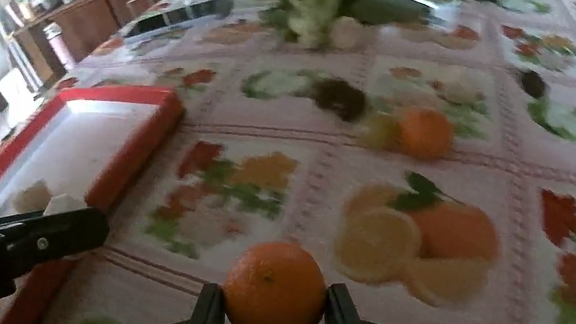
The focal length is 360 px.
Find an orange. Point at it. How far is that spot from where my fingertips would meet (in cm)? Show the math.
Where the fingertips would meet: at (273, 300), depth ≈ 12.9 cm
Orange: at (274, 290), depth ≈ 10.3 cm
Forward = object depth - fingertip depth = 10.3 - 12.9 = -2.6 cm
Right of the fingertips ≈ 0.0 cm
Down from the fingertips ≈ -1.1 cm
Straight-line distance = √(forward² + right² + down²) = √((-2.6)² + 0.0² + (-1.1)²) = 2.8 cm
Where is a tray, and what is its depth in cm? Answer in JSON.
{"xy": [88, 140], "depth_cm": 31.2}
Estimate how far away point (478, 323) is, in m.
0.137
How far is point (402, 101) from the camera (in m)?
0.242
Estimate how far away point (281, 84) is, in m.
0.291
